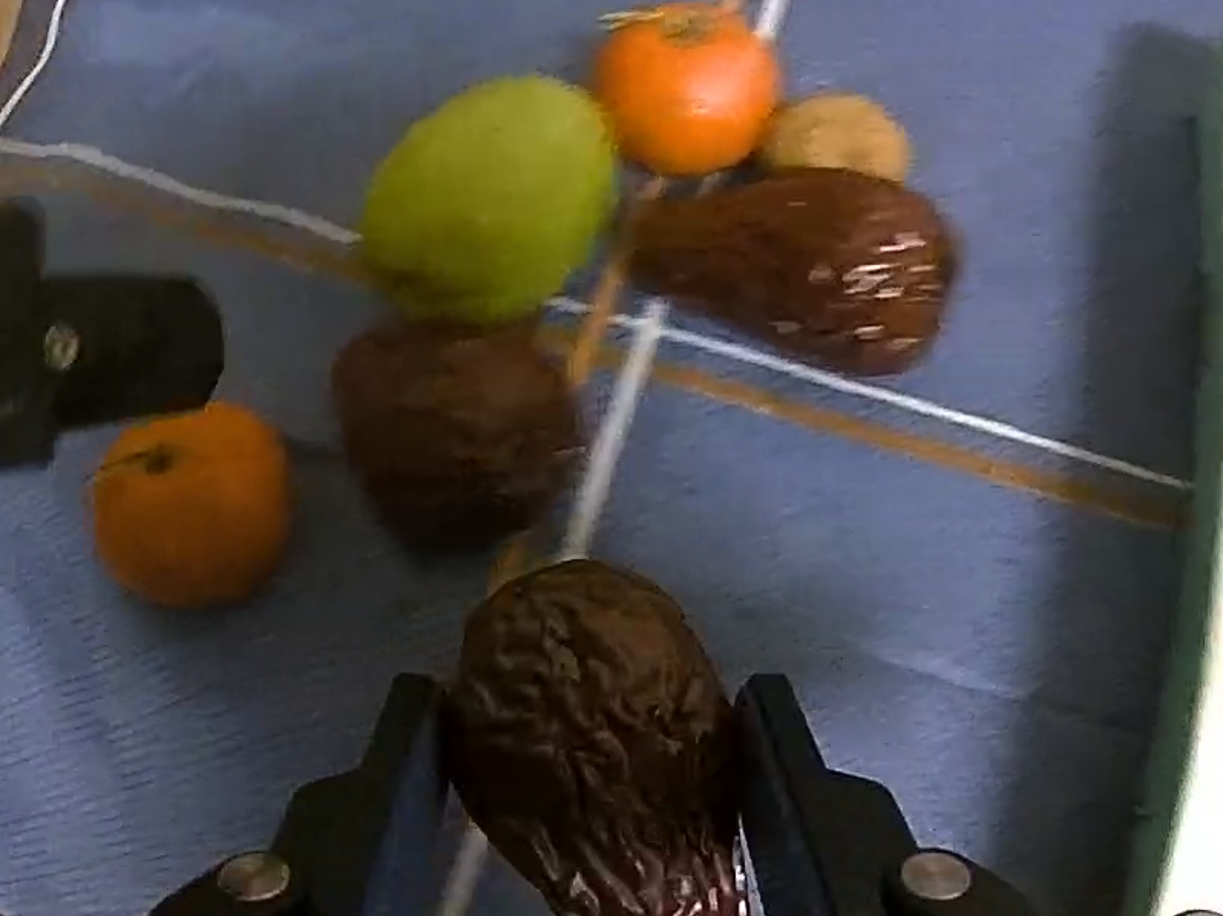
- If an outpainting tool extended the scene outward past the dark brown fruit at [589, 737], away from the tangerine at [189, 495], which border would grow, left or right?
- right
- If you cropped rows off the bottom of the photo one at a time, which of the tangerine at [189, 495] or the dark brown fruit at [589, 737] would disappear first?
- the dark brown fruit
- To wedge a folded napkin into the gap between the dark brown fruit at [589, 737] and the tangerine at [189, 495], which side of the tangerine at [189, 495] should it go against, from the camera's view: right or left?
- right
